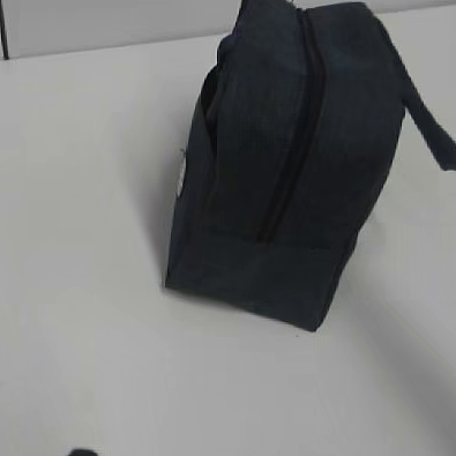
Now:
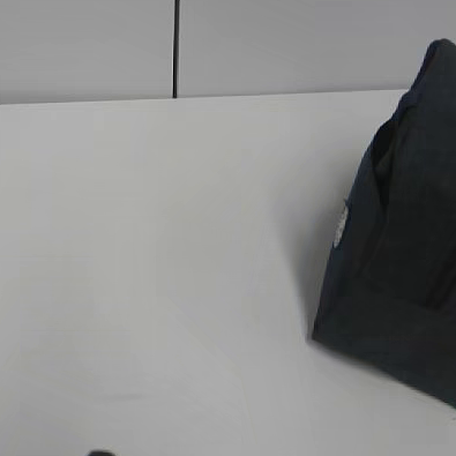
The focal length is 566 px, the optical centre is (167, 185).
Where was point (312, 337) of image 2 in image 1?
[165, 285]
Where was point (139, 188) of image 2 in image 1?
out of view
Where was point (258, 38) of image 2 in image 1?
out of view
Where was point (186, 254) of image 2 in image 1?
[34, 224]
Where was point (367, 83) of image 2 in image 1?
[200, 29]
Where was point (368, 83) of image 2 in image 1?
[201, 29]
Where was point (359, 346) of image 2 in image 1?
[208, 286]
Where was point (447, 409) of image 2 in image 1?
[289, 328]
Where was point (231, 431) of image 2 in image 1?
[95, 392]
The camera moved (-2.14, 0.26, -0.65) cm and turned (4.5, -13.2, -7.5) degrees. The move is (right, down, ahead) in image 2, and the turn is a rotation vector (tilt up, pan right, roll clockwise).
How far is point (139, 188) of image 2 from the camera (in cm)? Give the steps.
Match in image 1: out of view, so can't triangulate
Depth ~ 51.9 cm
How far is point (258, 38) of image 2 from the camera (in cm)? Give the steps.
Match in image 1: out of view, so can't triangulate
Depth ~ 66.3 cm
